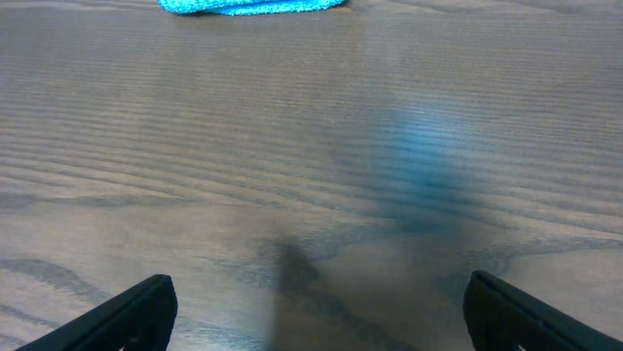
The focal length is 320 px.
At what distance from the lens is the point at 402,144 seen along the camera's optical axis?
20.4cm

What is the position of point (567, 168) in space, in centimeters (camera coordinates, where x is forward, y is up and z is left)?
(18.7, 0.5, -15.1)

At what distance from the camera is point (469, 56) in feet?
0.76

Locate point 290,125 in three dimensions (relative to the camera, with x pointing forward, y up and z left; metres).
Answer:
(0.219, 0.035, 0.016)

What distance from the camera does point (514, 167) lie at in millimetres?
191

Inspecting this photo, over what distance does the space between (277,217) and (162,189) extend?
0.266ft

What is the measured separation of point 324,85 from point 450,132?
9.3 centimetres

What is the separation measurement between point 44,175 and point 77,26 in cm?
15.8

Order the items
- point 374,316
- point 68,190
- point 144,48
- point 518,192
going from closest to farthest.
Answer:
point 374,316, point 518,192, point 68,190, point 144,48

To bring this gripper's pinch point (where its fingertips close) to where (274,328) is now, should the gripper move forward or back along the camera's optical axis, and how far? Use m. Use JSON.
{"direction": "forward", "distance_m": 0.068}

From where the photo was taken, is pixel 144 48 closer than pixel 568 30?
No

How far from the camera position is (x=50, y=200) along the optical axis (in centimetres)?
21.0

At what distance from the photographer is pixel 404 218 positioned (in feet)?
0.60

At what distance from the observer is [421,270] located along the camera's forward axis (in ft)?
0.56

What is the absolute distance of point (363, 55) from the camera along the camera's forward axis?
242 mm

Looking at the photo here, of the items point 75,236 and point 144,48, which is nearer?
point 75,236

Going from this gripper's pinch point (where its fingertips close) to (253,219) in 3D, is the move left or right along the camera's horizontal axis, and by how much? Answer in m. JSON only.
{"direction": "left", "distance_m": 0.036}

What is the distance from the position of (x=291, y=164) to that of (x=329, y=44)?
0.11 m

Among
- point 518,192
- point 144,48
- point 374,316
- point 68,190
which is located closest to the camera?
point 374,316

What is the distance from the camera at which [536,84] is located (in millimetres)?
216

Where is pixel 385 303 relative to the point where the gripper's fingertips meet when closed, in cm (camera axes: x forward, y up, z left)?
(6.8, -3.2, -3.8)

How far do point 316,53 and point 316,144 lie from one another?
0.277 feet

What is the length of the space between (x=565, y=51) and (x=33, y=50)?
0.44 meters

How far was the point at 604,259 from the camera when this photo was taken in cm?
16.3

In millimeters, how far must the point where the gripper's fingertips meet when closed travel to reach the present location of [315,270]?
81

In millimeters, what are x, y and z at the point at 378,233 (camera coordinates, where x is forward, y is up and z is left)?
(180, -33, -36)
